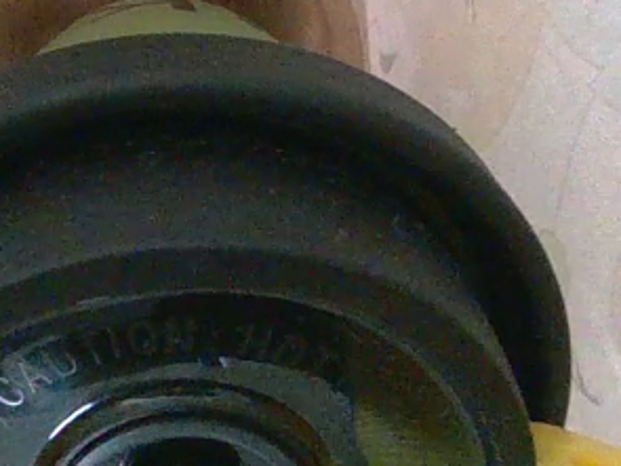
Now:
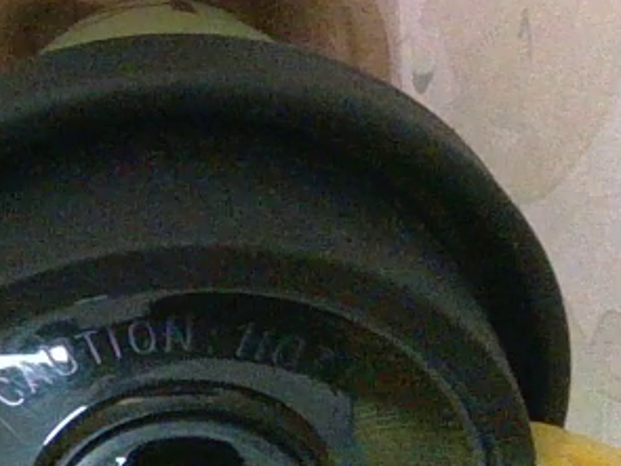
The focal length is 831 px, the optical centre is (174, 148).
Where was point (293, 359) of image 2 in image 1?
moved
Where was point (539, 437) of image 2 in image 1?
on the gripper
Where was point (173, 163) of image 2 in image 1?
moved
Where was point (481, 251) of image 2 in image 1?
on the gripper
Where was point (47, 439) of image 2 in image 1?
moved
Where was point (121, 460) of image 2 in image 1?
moved
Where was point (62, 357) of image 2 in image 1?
moved
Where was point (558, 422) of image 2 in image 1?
on the gripper
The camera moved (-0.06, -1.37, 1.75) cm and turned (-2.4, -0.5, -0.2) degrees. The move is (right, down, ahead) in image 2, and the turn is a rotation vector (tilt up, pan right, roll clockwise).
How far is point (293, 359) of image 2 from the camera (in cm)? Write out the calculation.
In image 1: it moved, so can't triangulate
Depth by eye ≈ 7.0 cm
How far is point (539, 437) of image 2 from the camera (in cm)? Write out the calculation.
In image 1: it moves with the camera, so can't triangulate
Depth by eye ≈ 8.6 cm
